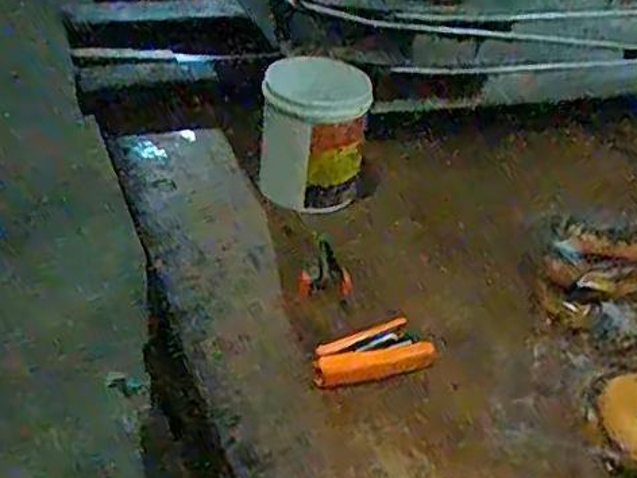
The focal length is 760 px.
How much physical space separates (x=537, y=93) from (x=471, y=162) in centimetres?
12.6

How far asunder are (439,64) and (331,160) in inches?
8.19

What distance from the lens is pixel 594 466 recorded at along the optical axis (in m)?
0.551

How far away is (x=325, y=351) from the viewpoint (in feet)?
2.028

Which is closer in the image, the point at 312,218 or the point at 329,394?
the point at 329,394

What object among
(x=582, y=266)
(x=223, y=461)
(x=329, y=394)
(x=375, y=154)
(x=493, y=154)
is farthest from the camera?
(x=493, y=154)

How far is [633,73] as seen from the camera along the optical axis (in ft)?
3.383

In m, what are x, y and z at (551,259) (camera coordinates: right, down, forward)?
(0.211, 0.019, 0.679)

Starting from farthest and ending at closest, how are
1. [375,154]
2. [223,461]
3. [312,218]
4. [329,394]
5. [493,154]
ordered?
[493,154] > [375,154] > [312,218] > [329,394] > [223,461]

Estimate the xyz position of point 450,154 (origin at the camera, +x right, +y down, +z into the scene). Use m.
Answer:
(0.174, -0.112, 0.993)

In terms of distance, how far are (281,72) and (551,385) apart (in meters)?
0.419

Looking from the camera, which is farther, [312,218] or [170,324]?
[312,218]

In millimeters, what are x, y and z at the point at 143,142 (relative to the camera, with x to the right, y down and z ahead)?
(-183, -101, 801)

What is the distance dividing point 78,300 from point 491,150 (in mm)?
603

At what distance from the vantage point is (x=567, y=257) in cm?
67.2

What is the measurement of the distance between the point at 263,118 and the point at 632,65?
558mm

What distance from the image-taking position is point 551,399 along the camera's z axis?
1.961 feet

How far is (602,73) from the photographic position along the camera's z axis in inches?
39.93

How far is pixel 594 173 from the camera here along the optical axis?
3.423 feet

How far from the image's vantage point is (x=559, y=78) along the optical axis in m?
0.989

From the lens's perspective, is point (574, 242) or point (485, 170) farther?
point (485, 170)

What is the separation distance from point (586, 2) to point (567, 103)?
14.8 centimetres

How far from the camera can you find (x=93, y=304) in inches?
24.78
